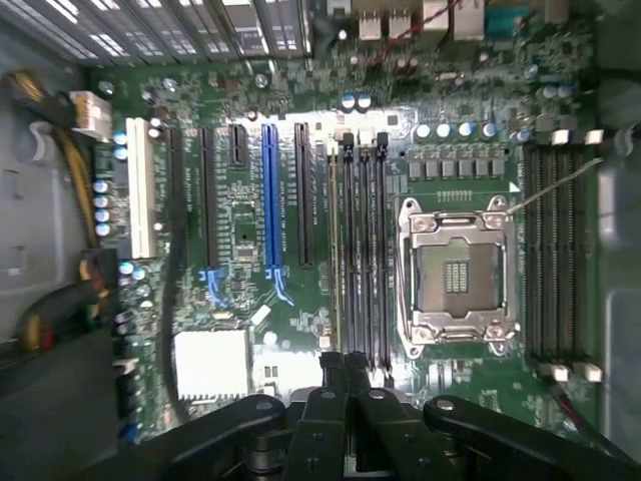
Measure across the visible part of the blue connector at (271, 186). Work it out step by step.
Real size ≈ 9.0 cm
Opposite edges: (269, 124), (274, 268)
Apparent size = √((274 − 269)² + (268 − 124)²) = 144 px
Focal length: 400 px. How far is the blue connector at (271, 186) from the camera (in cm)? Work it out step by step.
Depth = focal length × real size ÷ apparent size = 400 × 9.0 ÷ 144 = 25.0 cm
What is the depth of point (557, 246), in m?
0.250
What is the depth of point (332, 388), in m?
0.115
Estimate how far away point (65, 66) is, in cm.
24.0
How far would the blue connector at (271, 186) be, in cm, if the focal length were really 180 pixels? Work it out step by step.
Depth = focal length × real size ÷ apparent size = 180 × 9.0 ÷ 144 = 11.2 cm
